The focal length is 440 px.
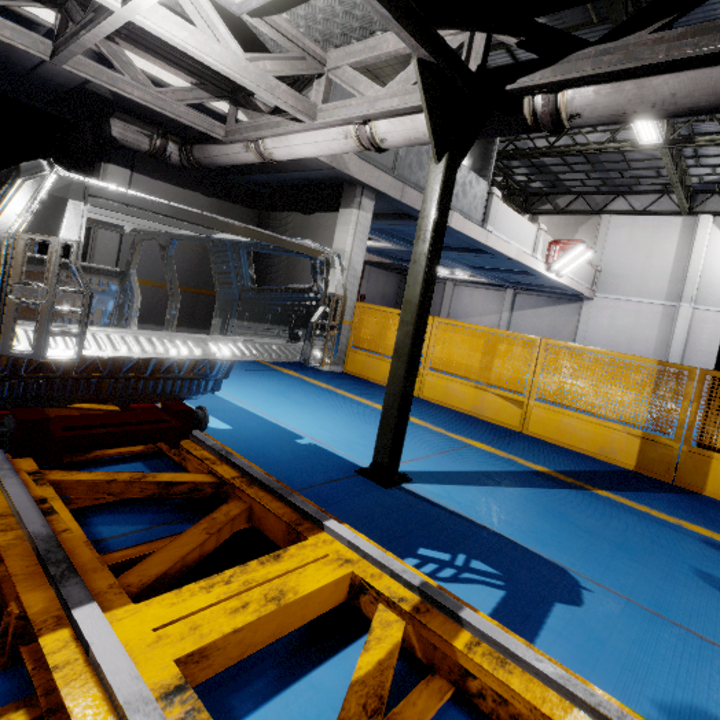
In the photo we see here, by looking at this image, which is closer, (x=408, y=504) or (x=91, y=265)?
(x=408, y=504)

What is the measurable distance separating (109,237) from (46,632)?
909cm

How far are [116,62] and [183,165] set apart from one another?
2521 mm

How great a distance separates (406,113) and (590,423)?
4.76m

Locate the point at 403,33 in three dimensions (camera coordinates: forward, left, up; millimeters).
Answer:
(2893, -305, 2276)

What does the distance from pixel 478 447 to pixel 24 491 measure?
4.49 m

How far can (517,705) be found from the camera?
1.65 m

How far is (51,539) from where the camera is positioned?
2.03 metres

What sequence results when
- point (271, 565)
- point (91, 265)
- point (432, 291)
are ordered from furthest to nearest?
point (91, 265), point (432, 291), point (271, 565)

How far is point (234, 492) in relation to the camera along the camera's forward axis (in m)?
2.92

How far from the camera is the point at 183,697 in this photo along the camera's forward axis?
1459 millimetres

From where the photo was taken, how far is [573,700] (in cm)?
163

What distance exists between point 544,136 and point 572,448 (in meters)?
14.5

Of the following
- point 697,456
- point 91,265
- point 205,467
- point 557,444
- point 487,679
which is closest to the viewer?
point 487,679

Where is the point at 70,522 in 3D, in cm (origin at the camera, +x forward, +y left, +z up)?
(225, 136, -76)

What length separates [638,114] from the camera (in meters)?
2.96

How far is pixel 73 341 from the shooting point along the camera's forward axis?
6.46ft

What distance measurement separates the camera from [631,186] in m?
18.9

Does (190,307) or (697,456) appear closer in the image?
(697,456)

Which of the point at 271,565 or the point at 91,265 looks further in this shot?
the point at 91,265

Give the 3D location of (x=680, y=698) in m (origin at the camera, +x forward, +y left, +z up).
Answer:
(2.03, -1.48, -1.54)

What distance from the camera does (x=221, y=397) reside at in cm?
570

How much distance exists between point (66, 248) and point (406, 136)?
9104 millimetres
